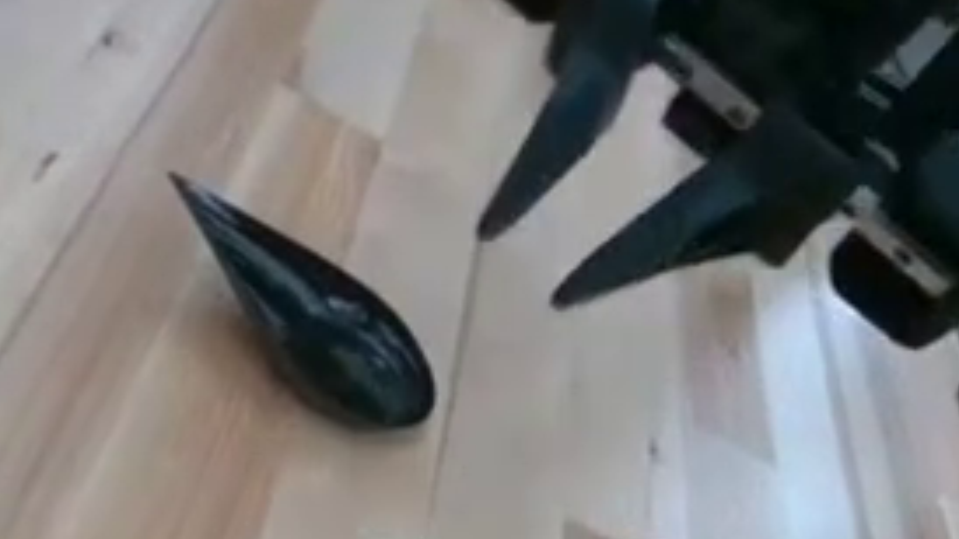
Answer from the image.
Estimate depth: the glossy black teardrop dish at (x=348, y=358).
Somewhere near 318 mm.

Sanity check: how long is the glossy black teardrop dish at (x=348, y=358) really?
I make the glossy black teardrop dish at (x=348, y=358) about 98 mm.

